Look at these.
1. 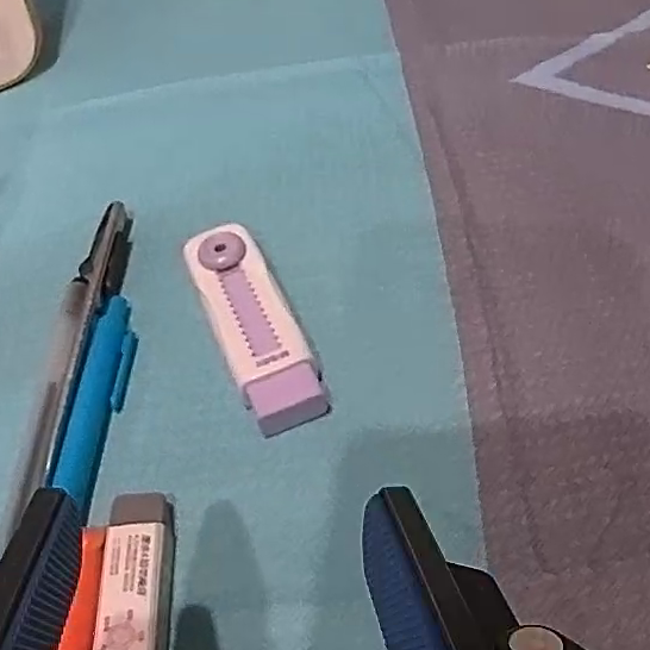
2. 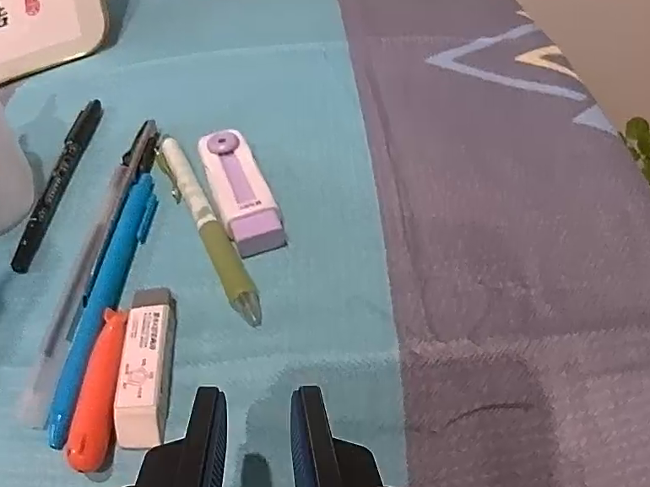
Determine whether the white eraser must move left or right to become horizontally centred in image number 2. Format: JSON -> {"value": "right"}
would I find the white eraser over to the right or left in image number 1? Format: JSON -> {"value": "left"}
